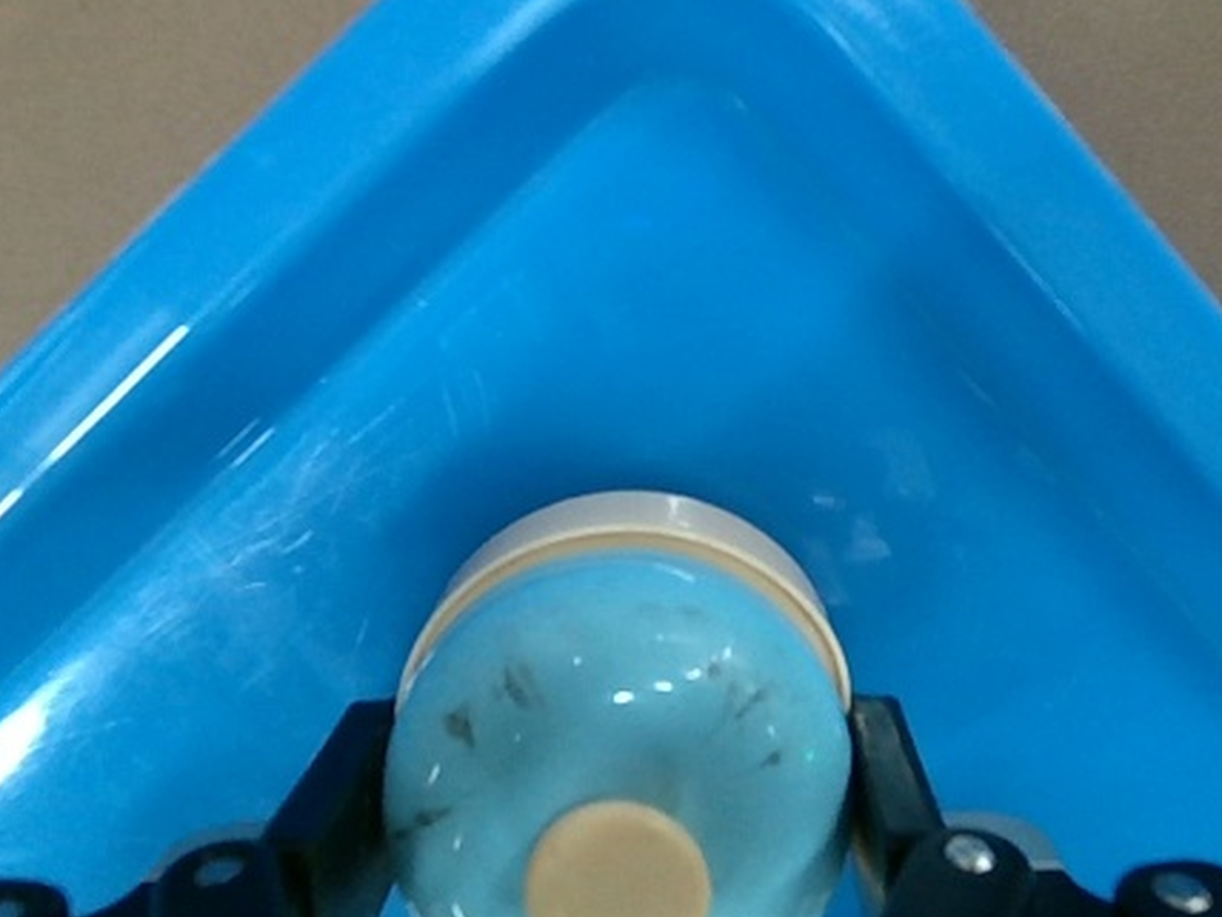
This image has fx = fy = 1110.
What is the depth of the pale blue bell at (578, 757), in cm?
12.9
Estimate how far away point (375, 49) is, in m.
0.120
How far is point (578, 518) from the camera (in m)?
0.144
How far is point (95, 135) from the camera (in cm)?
15.6
